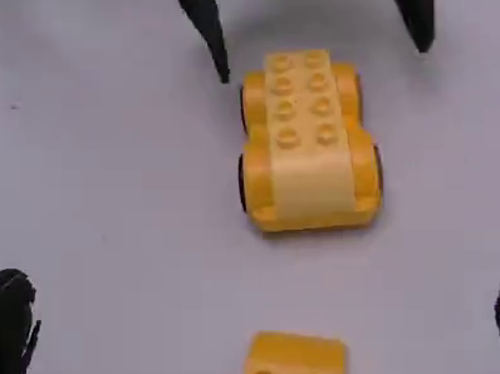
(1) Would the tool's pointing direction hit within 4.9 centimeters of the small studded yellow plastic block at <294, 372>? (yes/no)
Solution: No.
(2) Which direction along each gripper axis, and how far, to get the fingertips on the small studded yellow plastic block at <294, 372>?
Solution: Right 0.9 centimeters, then down 7.0 centimeters, then forward 3.5 centimeters.
